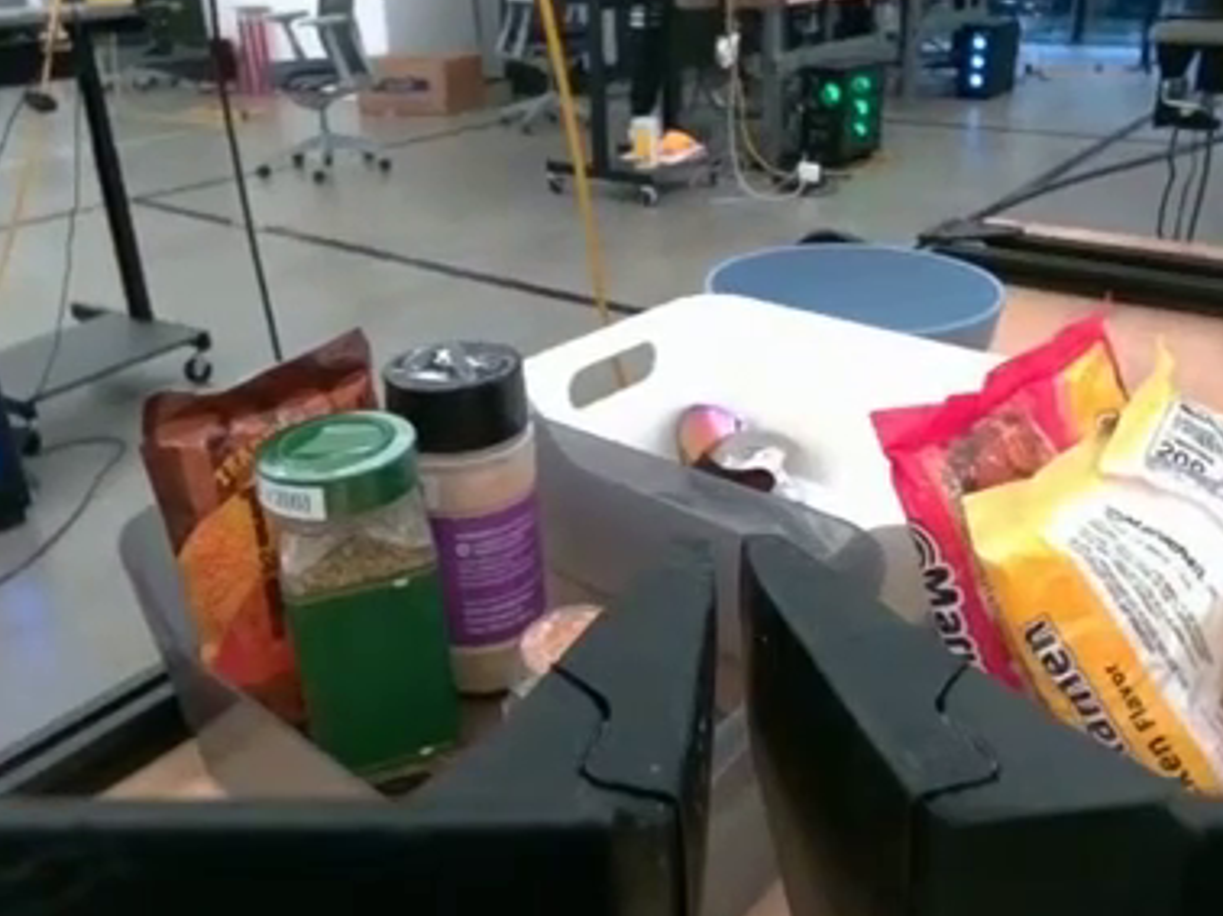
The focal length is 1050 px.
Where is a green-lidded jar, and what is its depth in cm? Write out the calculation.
Location: (363, 600)
Endpoints: (329, 419), (388, 777)
Apparent size = √((388 - 329)² + (777 - 419)²) = 363 px
True size ≈ 10.6 cm
Depth = focal length · true size / apparent size = 1050 · 10.6 / 363 = 30.7 cm
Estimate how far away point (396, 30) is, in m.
5.759
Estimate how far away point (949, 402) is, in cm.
25.6
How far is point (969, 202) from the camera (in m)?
4.224
